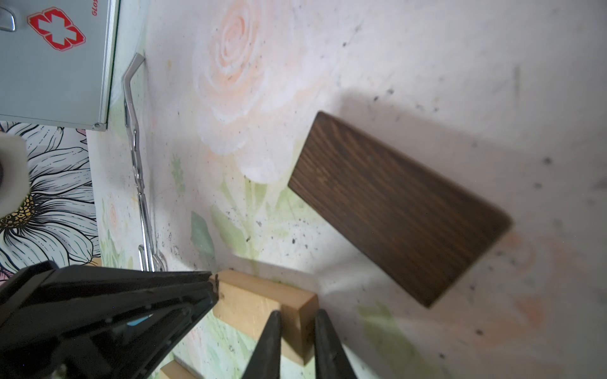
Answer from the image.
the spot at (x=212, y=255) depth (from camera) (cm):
15.9
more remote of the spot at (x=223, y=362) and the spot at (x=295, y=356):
spot at (x=223, y=362)
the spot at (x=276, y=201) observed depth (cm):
11.1
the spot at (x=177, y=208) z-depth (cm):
19.1
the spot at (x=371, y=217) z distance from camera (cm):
6.5
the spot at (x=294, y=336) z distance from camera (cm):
9.1
